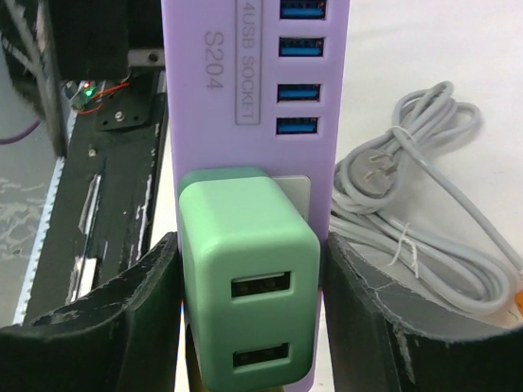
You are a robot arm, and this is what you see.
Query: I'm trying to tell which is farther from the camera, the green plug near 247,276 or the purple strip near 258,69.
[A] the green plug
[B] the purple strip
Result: B
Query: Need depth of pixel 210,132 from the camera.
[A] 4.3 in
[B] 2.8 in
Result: A
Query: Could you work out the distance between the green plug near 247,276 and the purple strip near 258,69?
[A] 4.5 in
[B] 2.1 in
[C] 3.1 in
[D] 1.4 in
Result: B
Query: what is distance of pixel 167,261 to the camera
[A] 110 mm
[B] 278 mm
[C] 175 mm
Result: A
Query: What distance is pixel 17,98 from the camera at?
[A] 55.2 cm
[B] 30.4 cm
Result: A
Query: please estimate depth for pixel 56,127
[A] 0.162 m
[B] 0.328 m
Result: A
